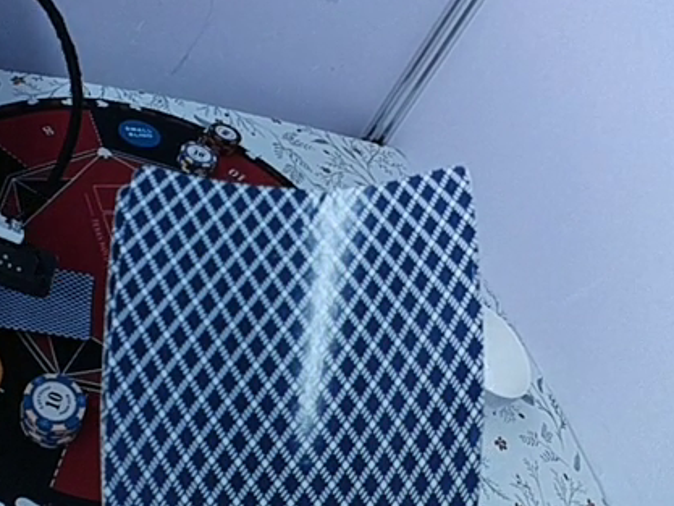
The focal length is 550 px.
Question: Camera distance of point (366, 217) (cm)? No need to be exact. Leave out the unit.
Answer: 9

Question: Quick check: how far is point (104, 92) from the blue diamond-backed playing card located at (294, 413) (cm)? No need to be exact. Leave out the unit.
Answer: 62

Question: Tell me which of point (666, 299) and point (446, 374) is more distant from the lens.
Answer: point (666, 299)

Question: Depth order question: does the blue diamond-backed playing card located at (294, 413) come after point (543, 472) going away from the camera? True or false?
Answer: false

